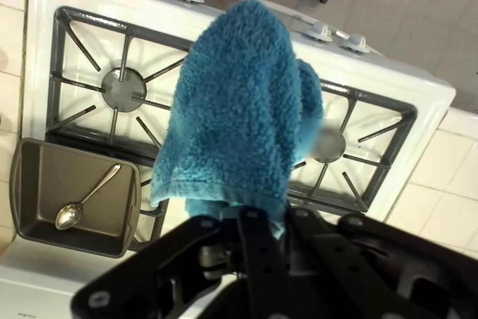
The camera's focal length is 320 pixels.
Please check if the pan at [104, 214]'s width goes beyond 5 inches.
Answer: Yes
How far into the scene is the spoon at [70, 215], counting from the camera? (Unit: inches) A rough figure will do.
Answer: Roughly 26 inches
